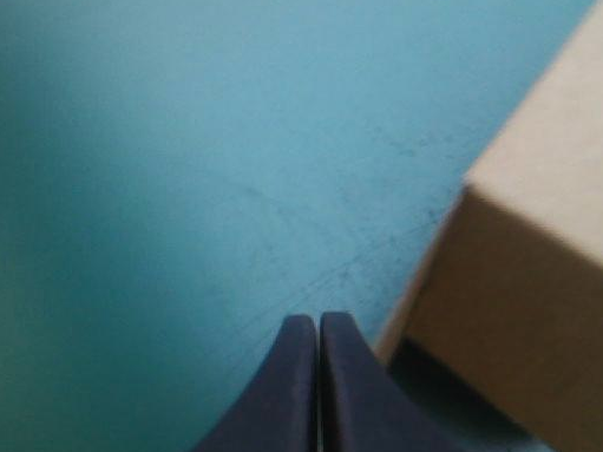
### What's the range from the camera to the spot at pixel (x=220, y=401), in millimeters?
338 millimeters

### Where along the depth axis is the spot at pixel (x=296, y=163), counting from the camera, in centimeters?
39.2 centimeters

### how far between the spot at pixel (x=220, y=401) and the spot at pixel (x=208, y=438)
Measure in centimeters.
27.4 centimeters

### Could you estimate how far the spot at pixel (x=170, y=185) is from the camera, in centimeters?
38.8 centimeters

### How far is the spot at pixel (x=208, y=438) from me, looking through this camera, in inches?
3.0 inches

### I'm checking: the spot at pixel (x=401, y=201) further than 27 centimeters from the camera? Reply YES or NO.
YES

